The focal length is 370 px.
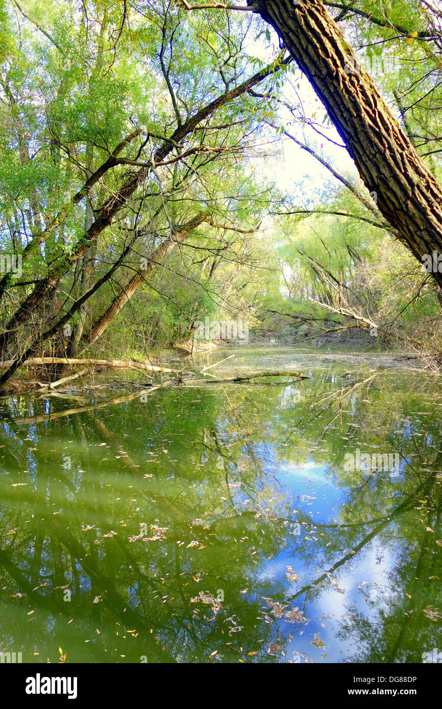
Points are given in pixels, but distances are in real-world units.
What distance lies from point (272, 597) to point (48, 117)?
25.9 ft

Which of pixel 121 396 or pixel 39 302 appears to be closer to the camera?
pixel 39 302

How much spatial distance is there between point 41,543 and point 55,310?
24.4ft

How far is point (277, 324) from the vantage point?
29.2m

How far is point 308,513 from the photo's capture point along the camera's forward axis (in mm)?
3922

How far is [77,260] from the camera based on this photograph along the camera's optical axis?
735 centimetres

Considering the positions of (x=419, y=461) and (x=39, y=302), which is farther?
(x=39, y=302)

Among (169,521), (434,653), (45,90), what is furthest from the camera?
(45,90)

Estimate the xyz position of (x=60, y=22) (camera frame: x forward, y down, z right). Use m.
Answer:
(7.61, -6.76, -3.26)

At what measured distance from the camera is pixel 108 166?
21.1 feet

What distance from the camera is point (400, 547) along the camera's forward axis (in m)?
3.35

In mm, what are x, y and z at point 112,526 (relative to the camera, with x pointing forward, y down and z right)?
(3760, 1724, -1089)

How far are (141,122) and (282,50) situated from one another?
464 cm

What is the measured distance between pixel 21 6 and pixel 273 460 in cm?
1541

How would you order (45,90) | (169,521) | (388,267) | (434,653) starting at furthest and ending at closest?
(388,267) → (45,90) → (169,521) → (434,653)

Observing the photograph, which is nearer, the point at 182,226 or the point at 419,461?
the point at 419,461

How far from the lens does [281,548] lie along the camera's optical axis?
3361 millimetres

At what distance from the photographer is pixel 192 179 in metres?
7.11

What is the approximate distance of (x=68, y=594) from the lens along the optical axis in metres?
2.94

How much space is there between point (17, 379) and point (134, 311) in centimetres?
462

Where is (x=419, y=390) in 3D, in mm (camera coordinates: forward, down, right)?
(9250, 889, 4896)

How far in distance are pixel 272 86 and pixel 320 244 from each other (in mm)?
25260

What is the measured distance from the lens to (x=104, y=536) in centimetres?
359
